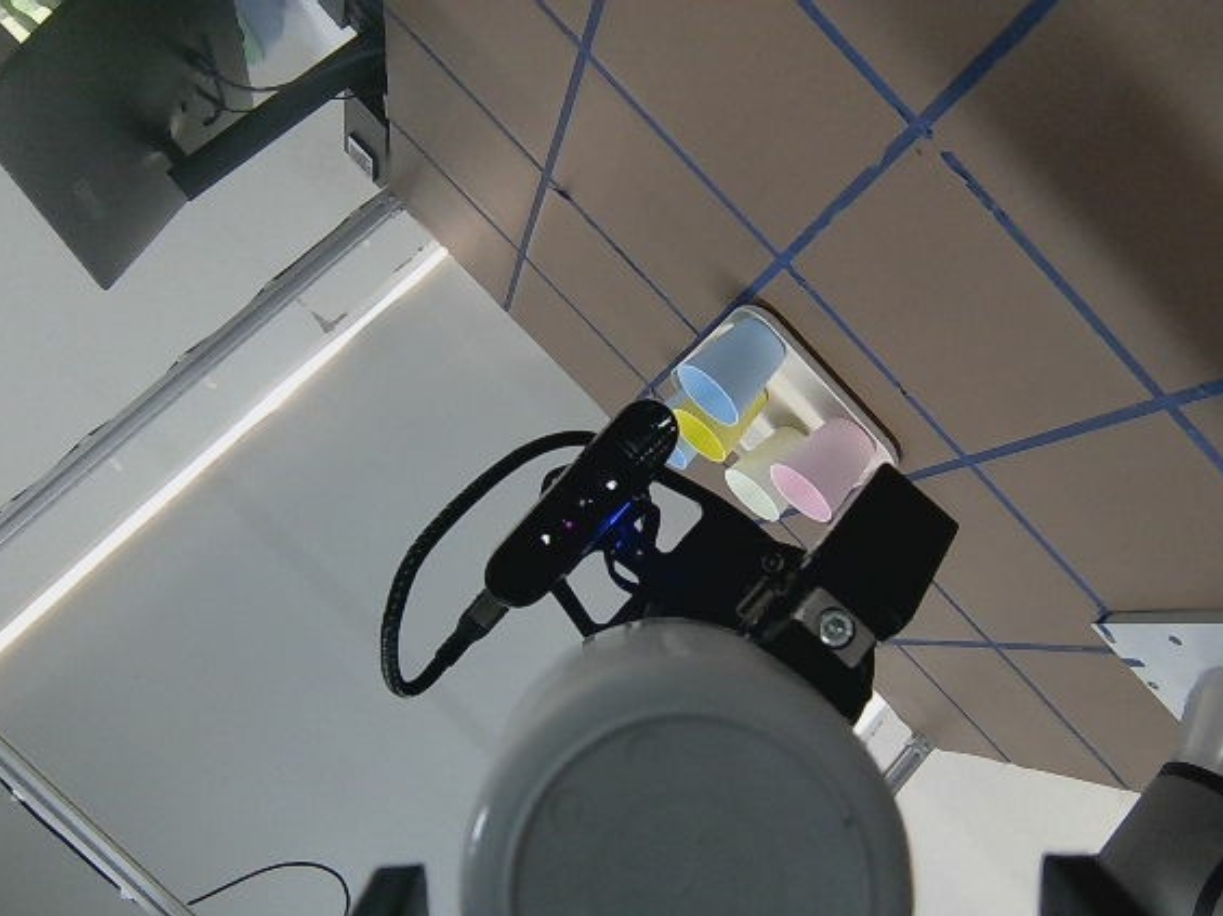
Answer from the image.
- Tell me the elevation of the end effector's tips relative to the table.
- The tool tip's height over the table is 0.424m.
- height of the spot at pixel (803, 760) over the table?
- Measured up from the table, the spot at pixel (803, 760) is at 0.410m.
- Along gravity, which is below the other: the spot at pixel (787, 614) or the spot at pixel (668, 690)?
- The one that's lower is the spot at pixel (787, 614).
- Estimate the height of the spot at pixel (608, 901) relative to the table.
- Relative to the table, the height of the spot at pixel (608, 901) is 0.436m.
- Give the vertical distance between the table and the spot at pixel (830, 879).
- Measured up from the table, the spot at pixel (830, 879) is at 0.417m.
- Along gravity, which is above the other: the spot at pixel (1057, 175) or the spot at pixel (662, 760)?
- Of the spot at pixel (1057, 175) and the spot at pixel (662, 760), the spot at pixel (662, 760) is higher.
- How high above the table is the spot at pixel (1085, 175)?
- The spot at pixel (1085, 175) is 0.000m above the table.
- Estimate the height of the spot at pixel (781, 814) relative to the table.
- Measured up from the table, the spot at pixel (781, 814) is at 0.416m.
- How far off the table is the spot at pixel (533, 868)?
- Relative to the table, the height of the spot at pixel (533, 868) is 0.439m.
